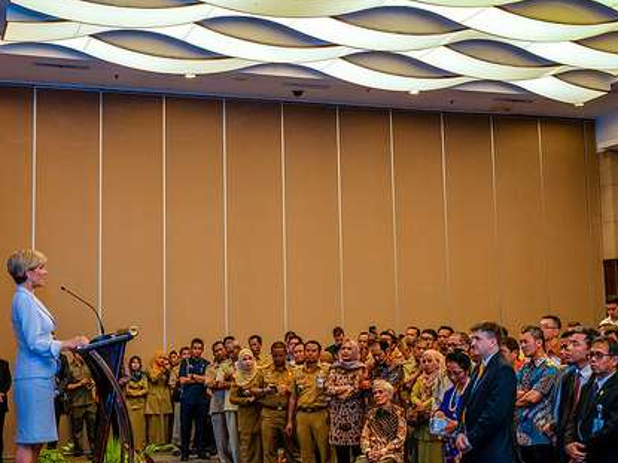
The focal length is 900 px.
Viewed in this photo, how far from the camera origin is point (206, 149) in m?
13.9

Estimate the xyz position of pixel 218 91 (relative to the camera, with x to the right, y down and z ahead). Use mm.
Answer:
(-1389, -2141, 13674)

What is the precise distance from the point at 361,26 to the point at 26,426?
6.95 metres

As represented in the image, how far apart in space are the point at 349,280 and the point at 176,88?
13.3 feet

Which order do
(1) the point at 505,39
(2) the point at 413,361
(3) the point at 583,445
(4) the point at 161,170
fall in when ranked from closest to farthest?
(3) the point at 583,445 < (2) the point at 413,361 < (1) the point at 505,39 < (4) the point at 161,170

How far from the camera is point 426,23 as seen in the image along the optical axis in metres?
10.6

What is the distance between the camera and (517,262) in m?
15.3

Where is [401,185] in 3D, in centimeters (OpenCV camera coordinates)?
(153, -77, 1488)

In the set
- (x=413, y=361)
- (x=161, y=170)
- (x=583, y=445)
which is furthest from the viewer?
(x=161, y=170)

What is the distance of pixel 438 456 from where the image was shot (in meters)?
8.11

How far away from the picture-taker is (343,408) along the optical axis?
851 cm

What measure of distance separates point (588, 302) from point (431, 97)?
4664 millimetres

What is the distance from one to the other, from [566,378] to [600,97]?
8.85 metres

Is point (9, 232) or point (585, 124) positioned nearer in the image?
point (9, 232)

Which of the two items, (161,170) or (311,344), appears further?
(161,170)

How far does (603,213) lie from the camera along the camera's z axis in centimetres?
1576

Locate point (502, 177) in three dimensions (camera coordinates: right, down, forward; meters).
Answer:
(3.32, -0.92, 15.43)

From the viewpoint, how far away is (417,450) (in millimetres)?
8261

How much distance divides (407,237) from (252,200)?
8.78 ft

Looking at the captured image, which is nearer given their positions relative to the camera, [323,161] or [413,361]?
[413,361]

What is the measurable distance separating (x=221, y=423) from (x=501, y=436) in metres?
5.72

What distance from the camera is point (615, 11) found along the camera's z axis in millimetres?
10291

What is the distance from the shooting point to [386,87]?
1266 cm
